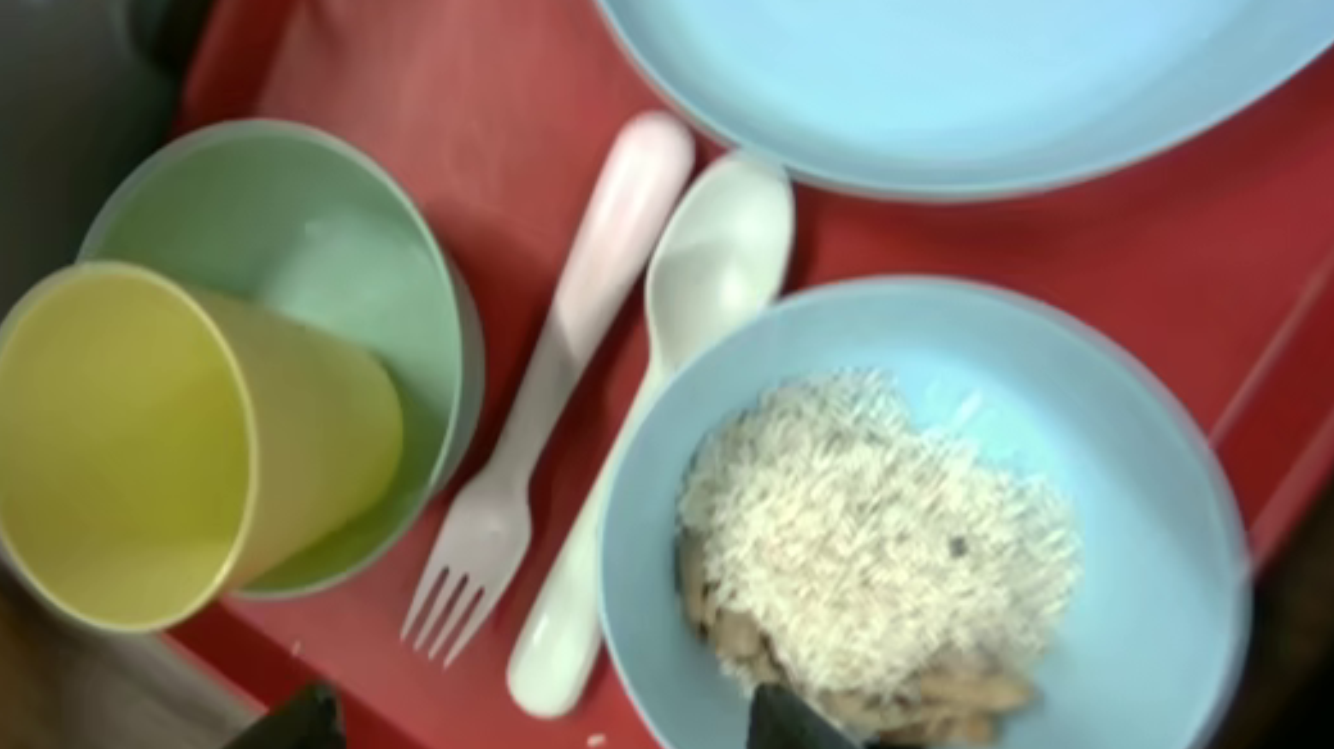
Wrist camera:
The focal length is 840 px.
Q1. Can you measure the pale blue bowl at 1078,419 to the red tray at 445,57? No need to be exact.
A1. 19 cm

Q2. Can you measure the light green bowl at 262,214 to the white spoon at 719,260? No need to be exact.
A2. 13 cm

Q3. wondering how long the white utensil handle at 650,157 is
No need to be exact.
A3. 10 cm

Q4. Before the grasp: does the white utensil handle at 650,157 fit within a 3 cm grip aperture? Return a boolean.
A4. True

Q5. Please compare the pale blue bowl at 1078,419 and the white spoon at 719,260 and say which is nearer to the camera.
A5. The pale blue bowl

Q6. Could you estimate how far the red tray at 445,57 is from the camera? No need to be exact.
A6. 24 cm

